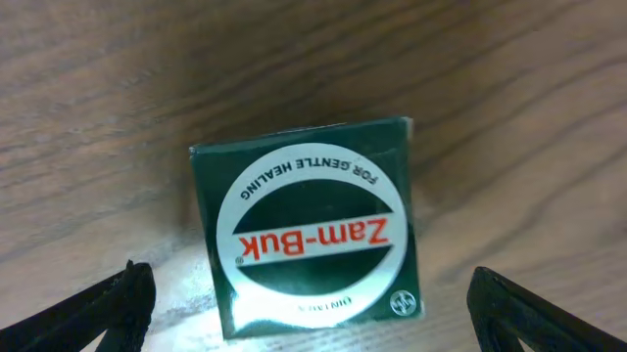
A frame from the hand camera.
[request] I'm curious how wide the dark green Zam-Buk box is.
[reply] ~5.9 cm
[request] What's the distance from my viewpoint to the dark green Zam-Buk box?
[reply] ~8.9 cm
